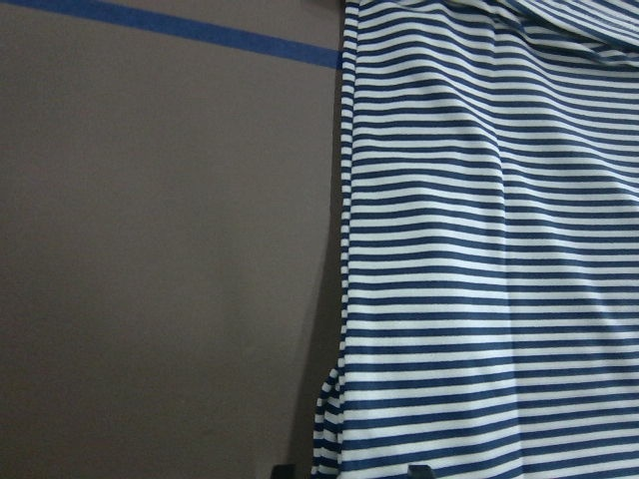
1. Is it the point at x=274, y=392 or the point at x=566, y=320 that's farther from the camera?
point at x=566, y=320
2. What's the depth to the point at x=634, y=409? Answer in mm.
219
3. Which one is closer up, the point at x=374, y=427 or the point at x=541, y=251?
point at x=374, y=427
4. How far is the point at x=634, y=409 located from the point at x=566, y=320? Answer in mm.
52
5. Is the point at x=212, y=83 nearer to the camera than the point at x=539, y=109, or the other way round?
point at x=212, y=83
